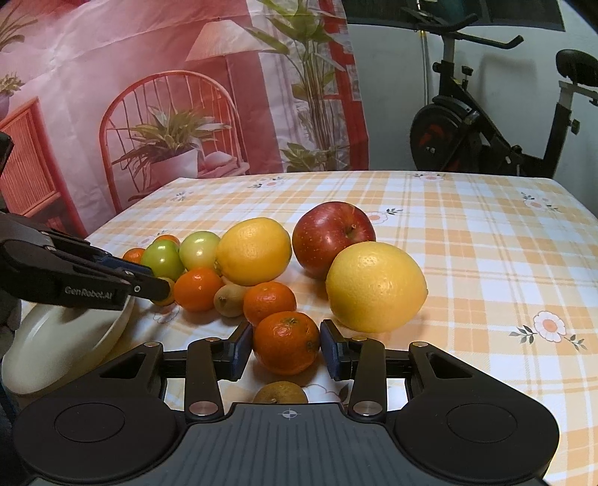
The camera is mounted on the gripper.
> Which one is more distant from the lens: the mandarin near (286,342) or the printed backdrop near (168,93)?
The printed backdrop
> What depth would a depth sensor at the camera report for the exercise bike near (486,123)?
Approx. 81.5 cm
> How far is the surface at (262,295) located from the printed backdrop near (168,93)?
Approx. 71.0 cm
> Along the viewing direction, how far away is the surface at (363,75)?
Approx. 116.6 cm
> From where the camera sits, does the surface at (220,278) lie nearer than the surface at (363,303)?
No
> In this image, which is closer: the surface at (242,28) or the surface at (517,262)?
The surface at (517,262)
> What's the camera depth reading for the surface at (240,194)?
Approx. 45.7 cm
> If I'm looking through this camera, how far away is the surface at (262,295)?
Approx. 18.6 cm
